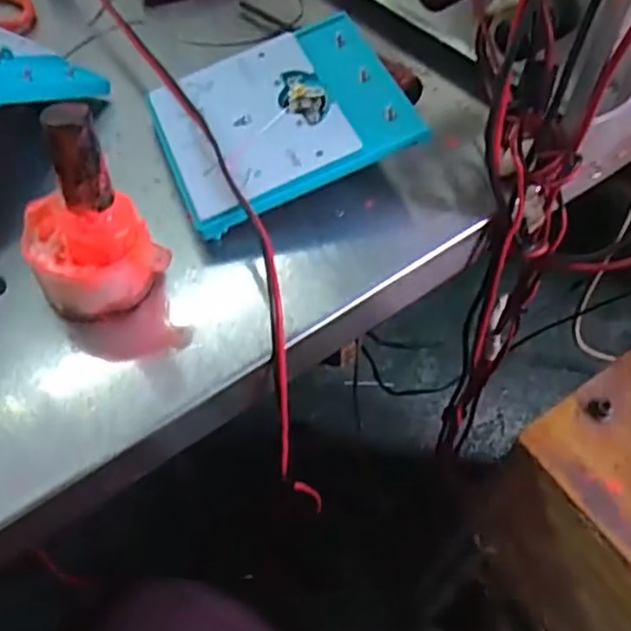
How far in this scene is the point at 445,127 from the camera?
1.188 ft

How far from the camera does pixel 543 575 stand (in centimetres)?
46.3

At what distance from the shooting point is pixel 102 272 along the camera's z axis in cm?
27.2

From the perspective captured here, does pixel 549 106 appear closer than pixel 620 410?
Yes

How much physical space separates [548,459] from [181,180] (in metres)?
0.244

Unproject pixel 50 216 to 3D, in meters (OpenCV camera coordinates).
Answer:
(-0.109, -0.041, 0.286)

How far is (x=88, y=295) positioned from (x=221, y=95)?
12.7 centimetres

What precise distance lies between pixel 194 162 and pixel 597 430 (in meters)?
0.265

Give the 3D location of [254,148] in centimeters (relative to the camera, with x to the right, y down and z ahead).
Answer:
(-2.8, -7.6, 31.7)

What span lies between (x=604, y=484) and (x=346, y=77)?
0.832 feet

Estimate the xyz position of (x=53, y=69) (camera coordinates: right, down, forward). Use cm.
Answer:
(-13.1, -12.3, 34.5)

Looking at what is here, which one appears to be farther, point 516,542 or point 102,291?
point 516,542

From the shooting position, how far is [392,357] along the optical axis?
1143 mm

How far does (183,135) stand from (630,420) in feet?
0.956

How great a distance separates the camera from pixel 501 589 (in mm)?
509

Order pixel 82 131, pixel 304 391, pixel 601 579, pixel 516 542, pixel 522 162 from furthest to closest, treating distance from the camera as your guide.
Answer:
pixel 304 391, pixel 516 542, pixel 601 579, pixel 522 162, pixel 82 131

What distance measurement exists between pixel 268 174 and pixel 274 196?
11 millimetres

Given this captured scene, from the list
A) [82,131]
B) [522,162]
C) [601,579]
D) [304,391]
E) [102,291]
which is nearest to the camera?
[82,131]

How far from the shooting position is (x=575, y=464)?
1.246 feet

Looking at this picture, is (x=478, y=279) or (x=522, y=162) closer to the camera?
(x=522, y=162)

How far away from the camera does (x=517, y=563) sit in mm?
483

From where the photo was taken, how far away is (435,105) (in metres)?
0.371

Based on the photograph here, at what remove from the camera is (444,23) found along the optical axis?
38.2 centimetres
